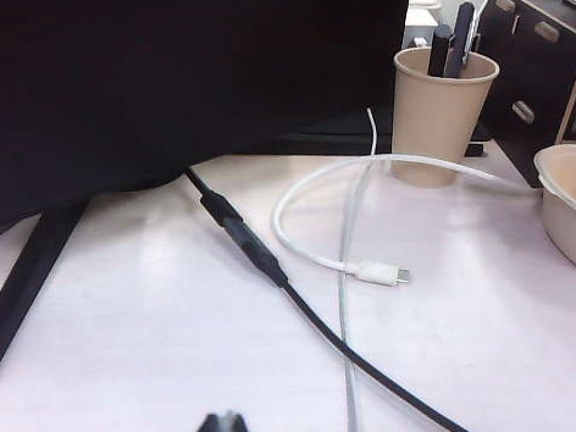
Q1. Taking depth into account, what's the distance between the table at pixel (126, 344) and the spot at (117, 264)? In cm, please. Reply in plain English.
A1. The distance is about 7.1 cm.

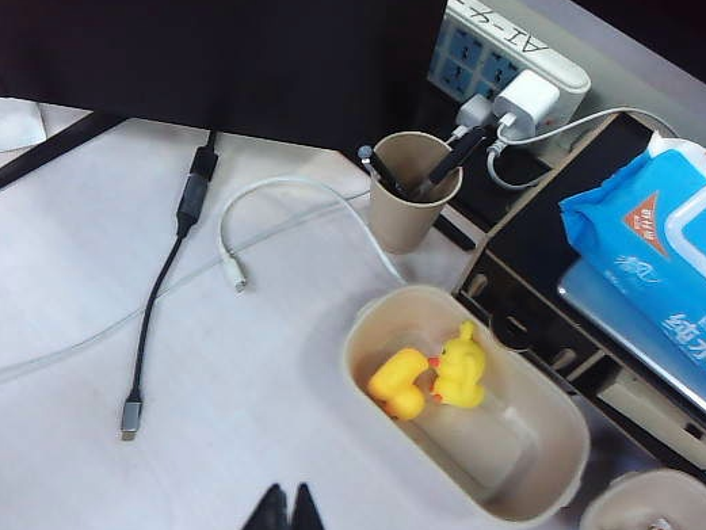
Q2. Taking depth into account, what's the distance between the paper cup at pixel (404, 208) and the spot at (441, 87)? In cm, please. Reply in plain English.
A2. The distance is about 23.9 cm.

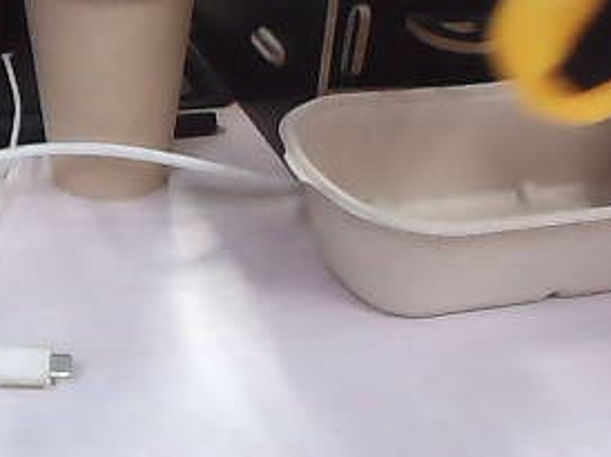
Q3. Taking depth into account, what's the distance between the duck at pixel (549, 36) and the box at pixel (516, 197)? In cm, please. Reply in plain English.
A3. The distance is about 14.1 cm.

